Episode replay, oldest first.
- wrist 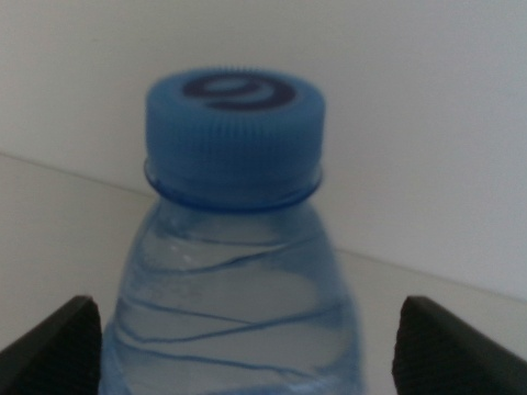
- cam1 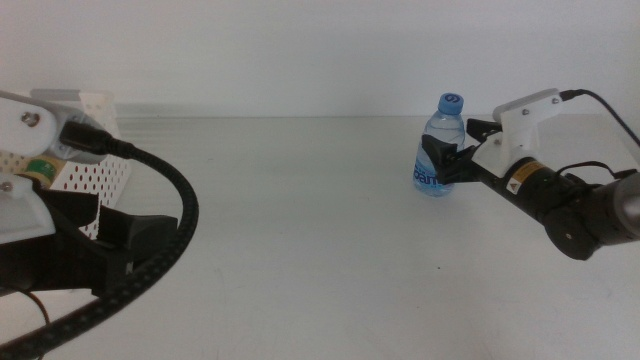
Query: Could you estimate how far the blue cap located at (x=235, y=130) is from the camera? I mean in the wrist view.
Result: approx. 327 millimeters
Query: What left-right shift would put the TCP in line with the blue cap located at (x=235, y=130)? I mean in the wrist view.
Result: 2 millimeters to the left
